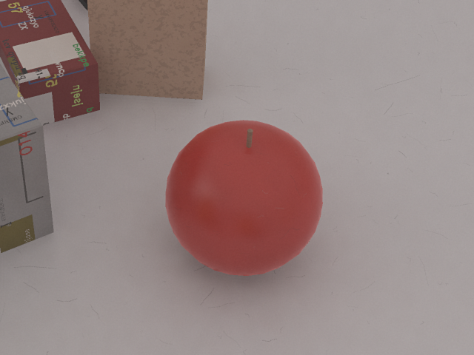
(1) Tell me if point (157,14) is beyond 54in from the camera. (Y/N)
Solution: N
(2) Which of point (44,11) and point (241,220) is the camera farther from?
Solution: Point (44,11) is deeper.
(3) Determine whether point (271,127) is located at a distance greater than 40in from the camera. (Y/N)
Solution: N
